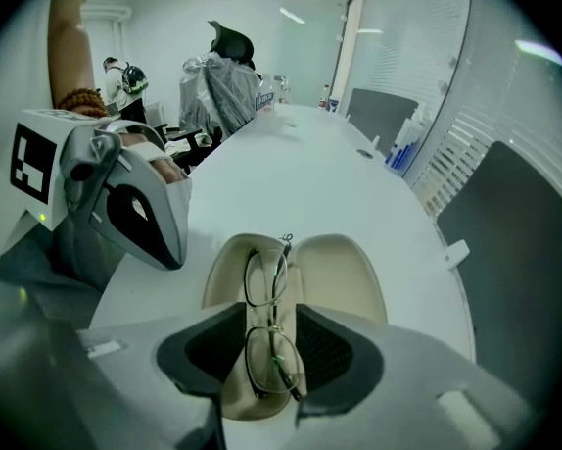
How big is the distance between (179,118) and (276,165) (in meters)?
1.306

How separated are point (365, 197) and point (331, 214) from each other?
115 millimetres

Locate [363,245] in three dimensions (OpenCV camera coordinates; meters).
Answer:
(0.126, 0.031, 0.209)

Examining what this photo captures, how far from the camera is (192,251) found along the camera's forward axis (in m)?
0.165

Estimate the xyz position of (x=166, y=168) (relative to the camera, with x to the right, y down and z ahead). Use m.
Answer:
(-0.110, -0.056, 0.114)

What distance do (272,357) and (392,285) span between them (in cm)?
17.8

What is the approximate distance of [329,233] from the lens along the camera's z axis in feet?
0.700

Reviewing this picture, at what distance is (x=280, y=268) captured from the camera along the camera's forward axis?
15.3 centimetres

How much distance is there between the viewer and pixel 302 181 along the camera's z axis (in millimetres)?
291

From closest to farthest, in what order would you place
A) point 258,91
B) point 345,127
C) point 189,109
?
1. point 258,91
2. point 345,127
3. point 189,109

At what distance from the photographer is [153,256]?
0.113 m

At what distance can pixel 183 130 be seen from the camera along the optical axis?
0.999 m

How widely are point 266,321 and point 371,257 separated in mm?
170

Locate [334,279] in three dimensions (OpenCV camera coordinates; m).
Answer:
(0.054, 0.054, 0.138)

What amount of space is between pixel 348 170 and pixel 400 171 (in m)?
0.228

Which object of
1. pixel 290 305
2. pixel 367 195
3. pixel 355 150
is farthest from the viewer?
pixel 355 150

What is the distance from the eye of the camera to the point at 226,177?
0.881ft

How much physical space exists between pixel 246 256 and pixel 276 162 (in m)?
0.259

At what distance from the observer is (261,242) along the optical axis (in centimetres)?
15.2

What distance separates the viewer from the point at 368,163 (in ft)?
1.400

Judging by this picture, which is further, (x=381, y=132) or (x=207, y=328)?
(x=381, y=132)

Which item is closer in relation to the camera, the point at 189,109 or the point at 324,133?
the point at 324,133

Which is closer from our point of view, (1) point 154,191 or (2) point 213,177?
(1) point 154,191
